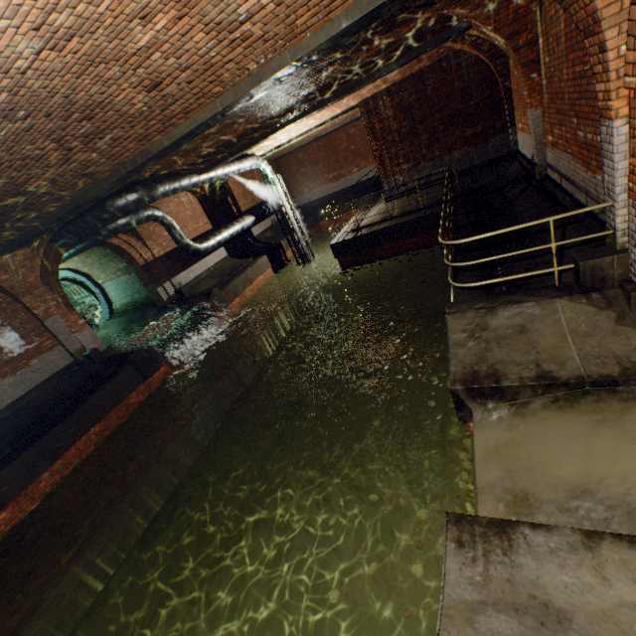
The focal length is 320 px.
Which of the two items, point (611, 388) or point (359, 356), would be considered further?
point (359, 356)

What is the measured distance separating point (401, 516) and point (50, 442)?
9.13 metres

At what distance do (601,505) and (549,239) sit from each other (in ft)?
15.7

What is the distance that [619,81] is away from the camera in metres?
3.24

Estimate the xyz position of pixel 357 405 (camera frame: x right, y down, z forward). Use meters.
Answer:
(1.53, 3.43, 12.41)

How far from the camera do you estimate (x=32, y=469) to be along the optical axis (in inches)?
305

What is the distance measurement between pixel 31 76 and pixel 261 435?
1186 centimetres

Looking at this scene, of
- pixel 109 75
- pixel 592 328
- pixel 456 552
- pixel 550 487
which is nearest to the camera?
pixel 456 552

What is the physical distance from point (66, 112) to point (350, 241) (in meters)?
10.4

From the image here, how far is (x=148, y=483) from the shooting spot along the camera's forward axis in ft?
33.2

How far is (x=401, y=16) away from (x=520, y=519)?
8.04 m

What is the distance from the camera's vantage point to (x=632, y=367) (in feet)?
11.4

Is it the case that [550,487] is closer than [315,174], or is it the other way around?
[550,487]

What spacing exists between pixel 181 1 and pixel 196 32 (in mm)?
463

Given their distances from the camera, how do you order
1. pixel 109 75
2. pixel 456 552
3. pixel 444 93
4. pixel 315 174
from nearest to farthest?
pixel 456 552 < pixel 109 75 < pixel 444 93 < pixel 315 174

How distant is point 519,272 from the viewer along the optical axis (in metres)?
5.62

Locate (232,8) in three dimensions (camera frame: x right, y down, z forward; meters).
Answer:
(-0.84, -3.02, 3.10)

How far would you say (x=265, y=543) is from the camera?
9102 millimetres

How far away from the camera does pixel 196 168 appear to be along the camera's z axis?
10.6m

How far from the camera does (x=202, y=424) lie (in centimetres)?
1220

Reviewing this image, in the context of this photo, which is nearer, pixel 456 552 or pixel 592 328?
pixel 456 552

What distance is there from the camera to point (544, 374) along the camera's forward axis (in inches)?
152

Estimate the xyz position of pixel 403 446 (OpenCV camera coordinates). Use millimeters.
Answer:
(2652, 3971, 9812)
